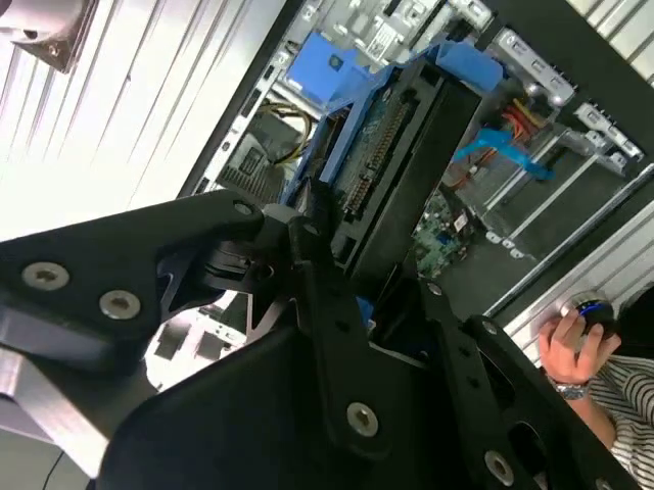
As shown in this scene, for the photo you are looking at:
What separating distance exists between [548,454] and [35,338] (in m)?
0.101

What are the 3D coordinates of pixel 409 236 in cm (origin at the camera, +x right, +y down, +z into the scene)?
(2.6, -0.2, 12.5)

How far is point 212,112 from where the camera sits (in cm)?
50.3

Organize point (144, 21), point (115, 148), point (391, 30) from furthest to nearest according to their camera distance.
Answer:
point (115, 148)
point (144, 21)
point (391, 30)

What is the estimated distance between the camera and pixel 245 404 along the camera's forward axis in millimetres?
65

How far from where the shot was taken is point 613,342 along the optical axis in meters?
0.617

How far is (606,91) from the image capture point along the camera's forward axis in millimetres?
322

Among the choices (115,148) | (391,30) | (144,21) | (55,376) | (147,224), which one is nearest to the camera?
(55,376)

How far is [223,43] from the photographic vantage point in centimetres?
46.5

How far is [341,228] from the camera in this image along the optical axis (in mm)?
126

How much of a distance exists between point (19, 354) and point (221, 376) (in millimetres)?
31

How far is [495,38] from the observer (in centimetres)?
31.0

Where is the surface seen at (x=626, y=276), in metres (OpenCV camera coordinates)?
(0.463, 0.051, 0.614)

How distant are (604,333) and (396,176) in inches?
25.33

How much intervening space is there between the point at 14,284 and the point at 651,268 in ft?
2.529

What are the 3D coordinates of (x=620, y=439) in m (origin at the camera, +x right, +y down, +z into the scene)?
(0.607, 0.403, 0.822)

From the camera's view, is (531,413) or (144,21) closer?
(531,413)

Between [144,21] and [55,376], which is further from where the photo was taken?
[144,21]

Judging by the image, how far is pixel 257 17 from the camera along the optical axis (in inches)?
17.79

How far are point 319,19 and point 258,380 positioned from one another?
306 millimetres

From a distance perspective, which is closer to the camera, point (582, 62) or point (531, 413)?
point (531, 413)

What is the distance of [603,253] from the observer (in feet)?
1.953

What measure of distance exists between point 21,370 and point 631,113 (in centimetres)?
42.1
